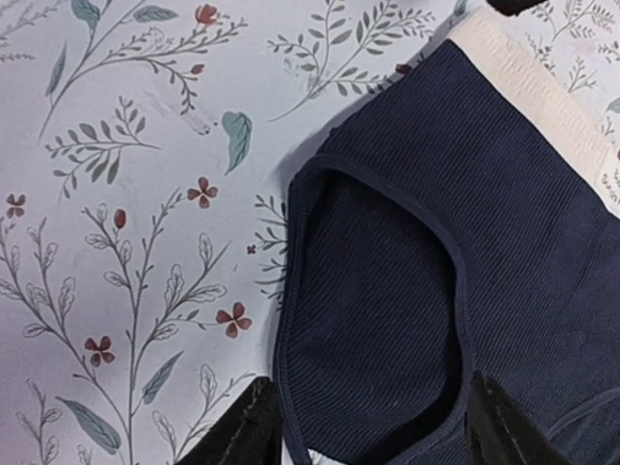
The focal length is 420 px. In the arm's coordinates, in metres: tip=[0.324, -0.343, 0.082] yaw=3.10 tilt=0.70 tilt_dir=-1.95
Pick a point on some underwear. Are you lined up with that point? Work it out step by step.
Underwear: pixel (473, 233)
Going straight down, the gripper lands at: (326, 347)
Gap right in the picture ≈ 0.069 m
Gap up in the picture ≈ 0.049 m
Picture right, in the arm's axes = (cos(yaw), sin(yaw)) = (cos(3.10), sin(3.10)) = (-0.999, 0.042)
Picture up, in the arm's axes = (-sin(yaw), cos(yaw)) = (-0.042, -0.999)
Move = gap right · picture right + gap up · picture up = 0.069 · (-0.999, 0.042) + 0.049 · (-0.042, -0.999) = (-0.071, -0.046) m
New position = tip + move = (0.324, -0.343) + (-0.071, -0.046) = (0.253, -0.389) m
Distance to move = √((-0.071)² + (-0.046)²) = 0.085 m
Lined up (within 0.02 m)? 0.085 ≥ 0.02, so no
